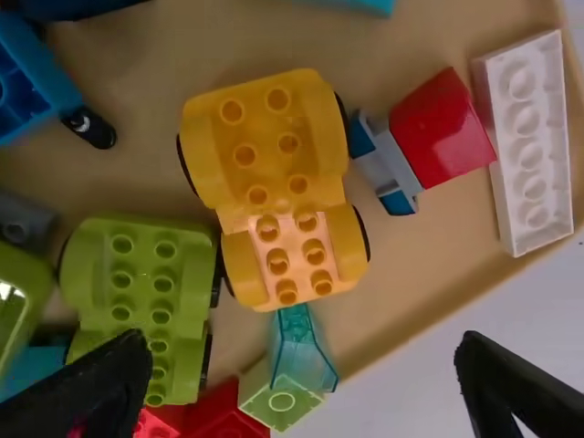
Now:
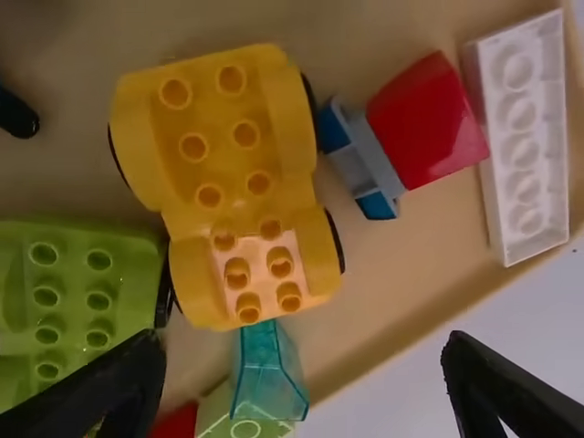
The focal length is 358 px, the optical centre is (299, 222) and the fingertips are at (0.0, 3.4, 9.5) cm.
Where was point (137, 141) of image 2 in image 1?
[202, 151]
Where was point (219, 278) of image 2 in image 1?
[262, 265]
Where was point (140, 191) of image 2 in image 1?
[201, 191]
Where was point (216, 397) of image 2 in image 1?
[255, 372]
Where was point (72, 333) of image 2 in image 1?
[141, 311]
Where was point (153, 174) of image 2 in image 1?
[215, 178]
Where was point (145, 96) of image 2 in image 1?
[208, 114]
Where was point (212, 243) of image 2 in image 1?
[257, 235]
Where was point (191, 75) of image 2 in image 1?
[245, 96]
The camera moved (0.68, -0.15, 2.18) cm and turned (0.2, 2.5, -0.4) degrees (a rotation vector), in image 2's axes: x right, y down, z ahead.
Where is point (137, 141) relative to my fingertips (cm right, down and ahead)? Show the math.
Match in image 1: (202, 151)
Lens distortion: small
With the camera's turn undone = (202, 151) rotated by (-0.2, -2.5, 0.4) degrees = (186, 151)
Shift in x = 186 - 137 = 49 px
Pixels from centre = 186 - 299 = -113 px
Depth = (focal length × move right - pixels from centre × move ahead) / shift = (358 × 0.68 - (-113) × 2.18) / 49 = (243.44 - (-246.34)) / 49 = 489.78 / 49 = 10.0 cm
Right of the camera = (x - centre x) × depth / focal length = (137 - 299) × 10.0 / 358 = -4.5 cm
Down from the camera = (y - centre y) × depth / focal length = (141 - 222) × 10.0 / 358 = -2.3 cm
From the fingertips = (right, down, depth) - fingertips = (-4.5, -2.3, 10.0) - (0.0, 3.4, 9.5) = (-4.5, -5.7, 0.5) cm
Between the fingers? no
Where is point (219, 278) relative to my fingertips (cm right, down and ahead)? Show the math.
Match in image 1: (262, 265)
Lens distortion: small
With the camera's turn undone = (262, 265) rotated by (-0.2, -2.5, 0.4) degrees = (246, 266)
Shift in x = 246 - 219 = 27 px
Pixels from centre = 246 - 299 = -53 px
Depth = (focal length × move right - pixels from centre × move ahead) / shift = (358 × 0.68 - (-53) × 2.18) / 27 = (243.44 - (-115.54)) / 27 = 358.98 / 27 = 13.3 cm
Right of the camera = (x - centre x) × depth / focal length = (219 - 299) × 13.3 / 358 = -3.0 cm
Down from the camera = (y - centre y) × depth / focal length = (278 - 222) × 13.3 / 358 = 2.1 cm
From the fingertips = (right, down, depth) - fingertips = (-3.0, 2.1, 13.3) - (0.0, 3.4, 9.5) = (-3.0, -1.3, 3.8) cm
Between the fingers? no
